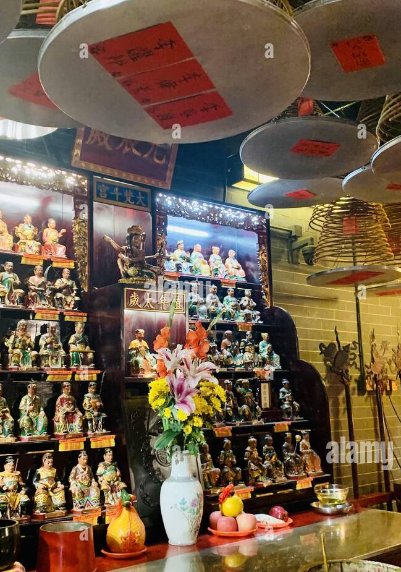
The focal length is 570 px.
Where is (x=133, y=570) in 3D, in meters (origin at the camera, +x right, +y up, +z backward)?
(-0.30, -1.28, -2.46)

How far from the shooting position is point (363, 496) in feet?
18.2

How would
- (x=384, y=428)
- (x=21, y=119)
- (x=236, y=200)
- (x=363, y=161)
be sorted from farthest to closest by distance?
(x=384, y=428)
(x=236, y=200)
(x=363, y=161)
(x=21, y=119)

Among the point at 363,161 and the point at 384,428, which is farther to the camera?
the point at 384,428

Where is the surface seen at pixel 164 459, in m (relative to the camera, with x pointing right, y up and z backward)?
(-0.22, -1.04, -3.35)

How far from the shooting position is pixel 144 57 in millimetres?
1456

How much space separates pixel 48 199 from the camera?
3748mm

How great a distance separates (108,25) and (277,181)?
2.43m

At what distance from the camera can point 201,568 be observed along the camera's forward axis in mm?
2472

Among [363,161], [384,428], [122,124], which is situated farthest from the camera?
[384,428]

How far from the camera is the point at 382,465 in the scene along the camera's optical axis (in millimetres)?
6095

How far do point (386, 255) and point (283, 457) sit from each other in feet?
6.04

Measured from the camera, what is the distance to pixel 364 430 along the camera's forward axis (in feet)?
19.8

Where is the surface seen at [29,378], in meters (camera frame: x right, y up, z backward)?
(-1.00, -0.54, -3.26)

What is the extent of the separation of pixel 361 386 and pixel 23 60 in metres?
5.17

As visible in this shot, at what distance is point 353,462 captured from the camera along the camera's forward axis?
18.2 feet

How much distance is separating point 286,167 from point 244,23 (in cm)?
142

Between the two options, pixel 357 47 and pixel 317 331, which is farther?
pixel 317 331

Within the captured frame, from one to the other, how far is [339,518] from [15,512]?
6.57ft

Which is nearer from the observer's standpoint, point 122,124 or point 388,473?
point 122,124

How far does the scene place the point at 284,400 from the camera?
4544mm

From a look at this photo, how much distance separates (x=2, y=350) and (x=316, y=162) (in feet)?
6.62

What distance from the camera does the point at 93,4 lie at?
1.26 meters
